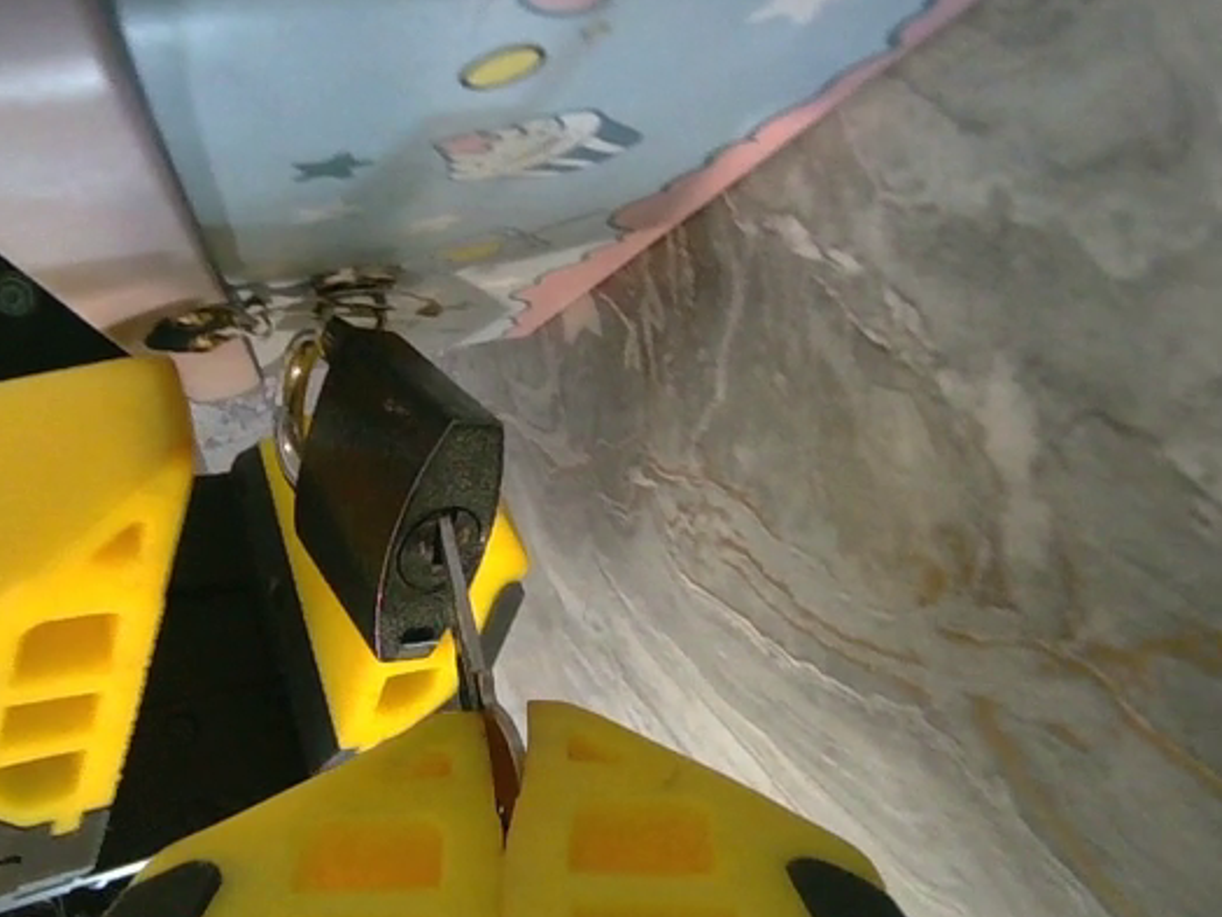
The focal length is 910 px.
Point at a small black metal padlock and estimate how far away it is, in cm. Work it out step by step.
Position in the image: (397, 495)
Opposite edges: (359, 630), (417, 353)
Size in the image = √((417 - 359)² + (630 - 353)²) = 283 px
Real size ≈ 3.6 cm
Depth = focal length · real size / size in the image = 910 · 3.6 / 283 = 11.6 cm
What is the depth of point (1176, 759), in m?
0.062
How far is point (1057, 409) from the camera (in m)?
0.067
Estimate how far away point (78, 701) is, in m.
0.109
